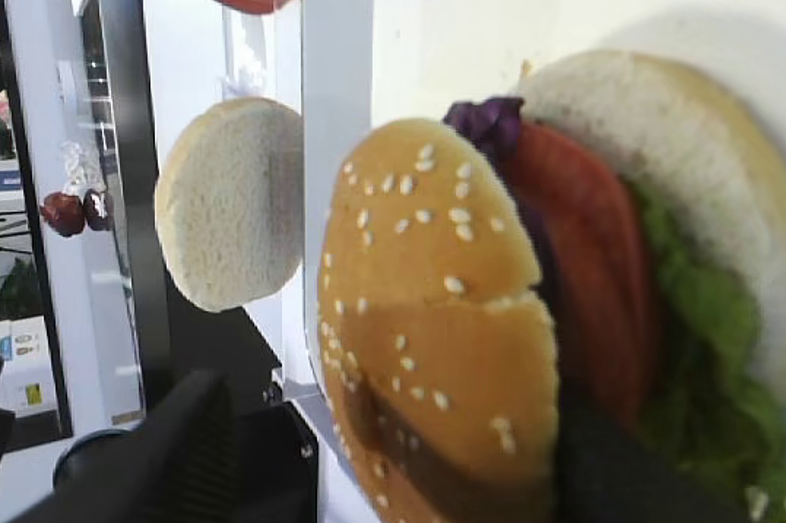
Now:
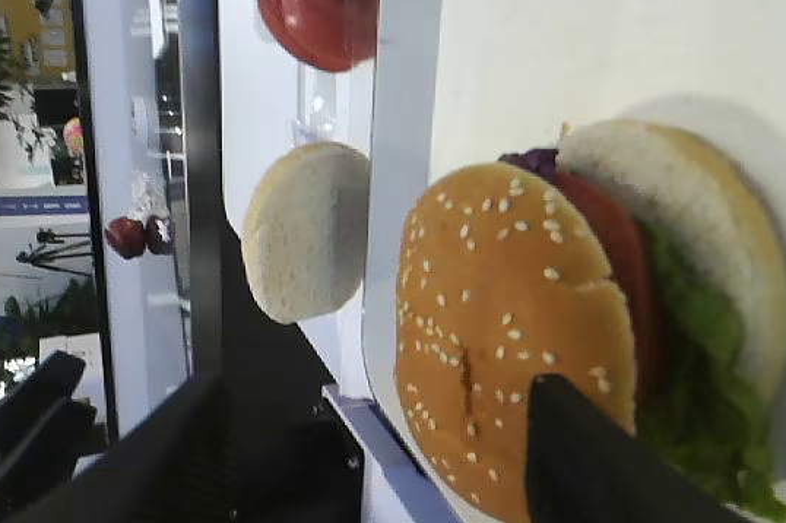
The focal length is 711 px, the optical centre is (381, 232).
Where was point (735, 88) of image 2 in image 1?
[741, 6]
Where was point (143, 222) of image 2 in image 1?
[81, 197]
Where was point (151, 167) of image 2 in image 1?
[83, 138]
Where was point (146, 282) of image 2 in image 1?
[89, 260]
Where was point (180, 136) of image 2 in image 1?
[109, 104]
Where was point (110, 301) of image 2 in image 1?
[52, 282]
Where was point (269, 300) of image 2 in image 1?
[193, 286]
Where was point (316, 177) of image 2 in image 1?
[240, 141]
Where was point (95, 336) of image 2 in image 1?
[39, 320]
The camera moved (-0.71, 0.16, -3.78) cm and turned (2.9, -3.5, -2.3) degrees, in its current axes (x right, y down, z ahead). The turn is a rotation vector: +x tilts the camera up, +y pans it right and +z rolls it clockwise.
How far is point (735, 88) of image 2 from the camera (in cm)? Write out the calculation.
In image 1: (741, 6)
Lens distortion: small
Corrected for the turn = (741, 6) rotated by (-2.9, 3.5, 2.3) degrees = (800, 54)
Parallax in x = 800 − 735 = 65 px
Pixels from centre = 800 − 381 = 419 px
Depth = (focal length × move right − pixels from centre × move ahead) / parallax = (711 × (-0.71) − 419 × (-3.78)) / 65 = (-504.81 − (-1583.82)) / 65 = 1079.01 / 65 = 16.6 cm
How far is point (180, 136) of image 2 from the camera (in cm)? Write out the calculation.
In image 1: (109, 104)
Lens distortion: small
Corrected for the turn = (109, 104) rotated by (-2.9, 3.5, 2.3) degrees = (164, 133)
Parallax in x = 164 − 180 = -16 px
Pixels from centre = 164 − 381 = -217 px
Depth = (focal length × move right − pixels from centre × move ahead) / parallax = (711 × (-0.71) − (-217) × (-3.78)) / (-16) = (-504.81 − 820.26) / (-16) = -1325.07 / (-16) = 82.8 cm
